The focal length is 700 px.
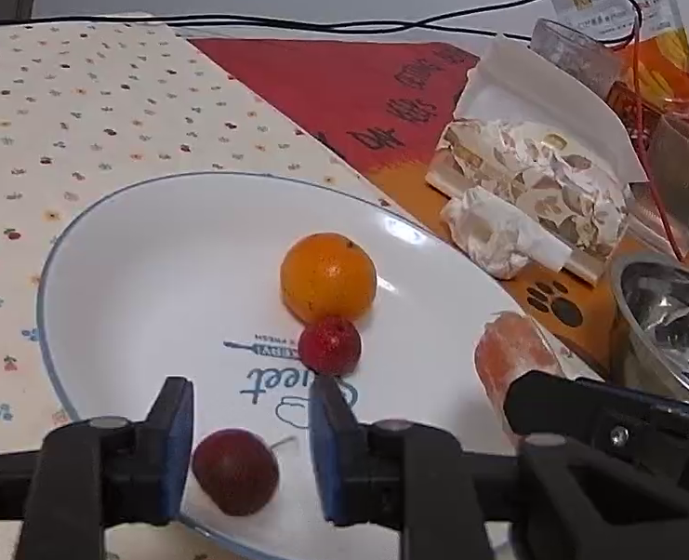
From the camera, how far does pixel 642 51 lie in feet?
2.226

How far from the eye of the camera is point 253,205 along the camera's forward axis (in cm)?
31.4

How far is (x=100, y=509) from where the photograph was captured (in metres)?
0.077

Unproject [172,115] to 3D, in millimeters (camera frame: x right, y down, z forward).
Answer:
(-111, -107, 433)

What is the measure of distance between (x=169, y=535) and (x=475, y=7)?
0.836m

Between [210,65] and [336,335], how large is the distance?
1.052 ft

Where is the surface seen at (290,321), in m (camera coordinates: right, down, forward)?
(-0.023, 0.018, 0.297)

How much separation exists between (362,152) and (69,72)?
0.696 feet

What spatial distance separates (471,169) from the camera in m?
0.454

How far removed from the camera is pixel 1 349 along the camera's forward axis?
0.234 metres

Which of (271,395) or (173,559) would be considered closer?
(173,559)

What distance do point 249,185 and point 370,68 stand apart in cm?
38.7

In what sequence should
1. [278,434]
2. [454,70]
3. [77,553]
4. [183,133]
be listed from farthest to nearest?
[454,70]
[183,133]
[278,434]
[77,553]

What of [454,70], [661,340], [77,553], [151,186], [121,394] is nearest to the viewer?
[77,553]

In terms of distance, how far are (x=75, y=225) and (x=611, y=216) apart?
32.1cm

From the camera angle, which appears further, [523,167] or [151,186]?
[523,167]

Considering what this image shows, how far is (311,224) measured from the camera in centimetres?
32.4

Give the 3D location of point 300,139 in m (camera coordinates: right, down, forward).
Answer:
(-0.029, -0.094, 0.456)

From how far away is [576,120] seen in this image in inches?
16.61

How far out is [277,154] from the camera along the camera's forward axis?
0.430 metres

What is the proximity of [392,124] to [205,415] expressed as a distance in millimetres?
371

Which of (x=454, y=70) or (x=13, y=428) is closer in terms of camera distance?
(x=13, y=428)

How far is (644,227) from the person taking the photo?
0.521 meters
